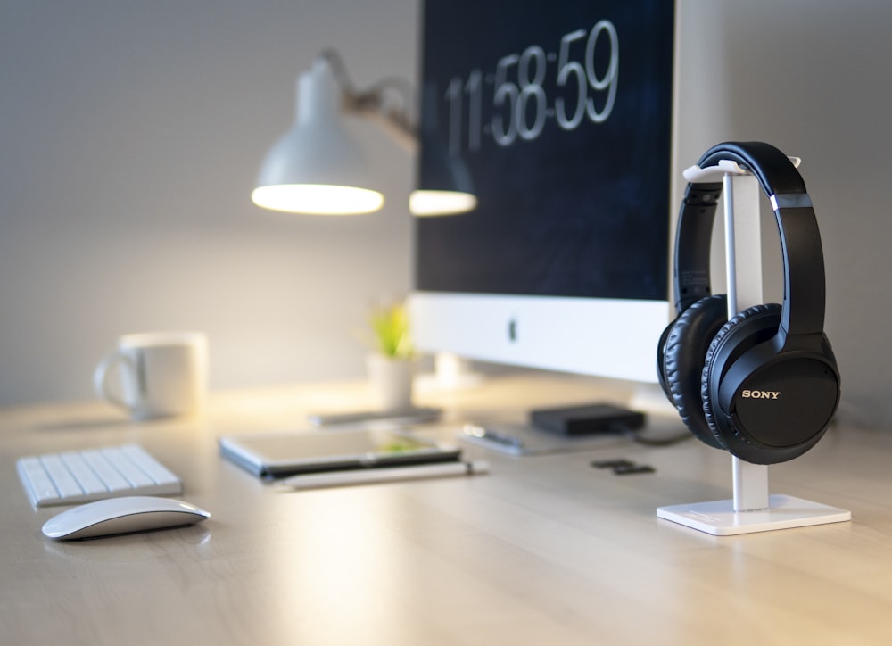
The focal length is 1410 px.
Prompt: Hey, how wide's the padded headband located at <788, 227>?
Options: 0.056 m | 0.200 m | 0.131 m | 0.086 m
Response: 0.131 m

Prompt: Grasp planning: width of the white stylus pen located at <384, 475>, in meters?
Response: 0.010 m

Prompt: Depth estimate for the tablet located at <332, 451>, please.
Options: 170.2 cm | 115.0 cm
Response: 115.0 cm

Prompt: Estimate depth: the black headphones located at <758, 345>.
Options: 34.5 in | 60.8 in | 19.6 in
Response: 34.5 in

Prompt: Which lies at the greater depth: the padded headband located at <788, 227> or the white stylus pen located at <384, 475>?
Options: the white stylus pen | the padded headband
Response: the white stylus pen

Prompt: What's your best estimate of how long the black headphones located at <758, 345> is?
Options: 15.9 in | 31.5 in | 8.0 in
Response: 8.0 in

